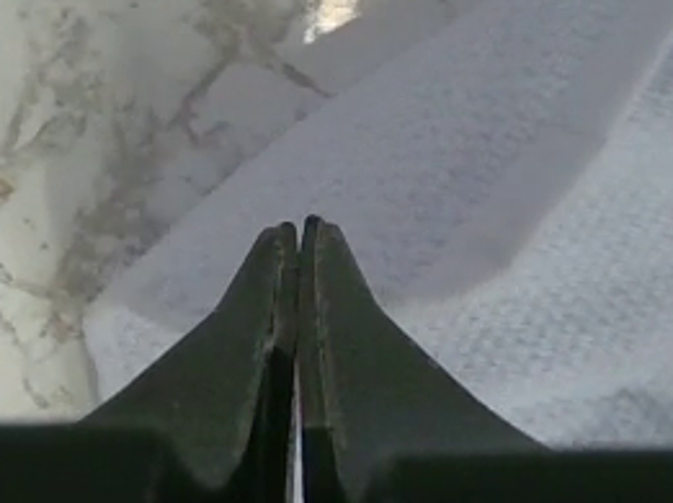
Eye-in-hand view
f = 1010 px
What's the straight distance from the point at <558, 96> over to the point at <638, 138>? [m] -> Around 0.023 metres, point to point.
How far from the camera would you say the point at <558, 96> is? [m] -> About 0.226 metres from the camera.
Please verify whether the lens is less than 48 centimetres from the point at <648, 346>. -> Yes
